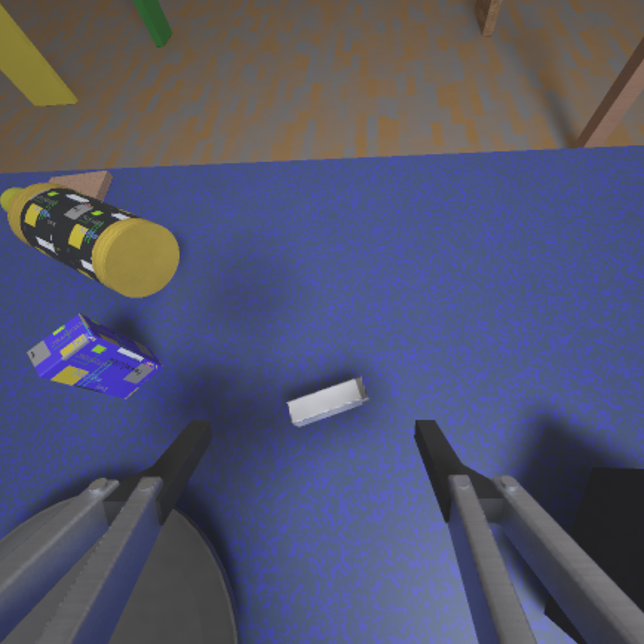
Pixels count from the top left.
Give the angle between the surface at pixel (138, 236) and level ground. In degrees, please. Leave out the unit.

90

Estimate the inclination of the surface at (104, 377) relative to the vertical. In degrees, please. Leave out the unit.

0

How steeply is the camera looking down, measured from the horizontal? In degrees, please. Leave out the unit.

65

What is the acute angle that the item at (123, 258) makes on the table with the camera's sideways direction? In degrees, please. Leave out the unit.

29

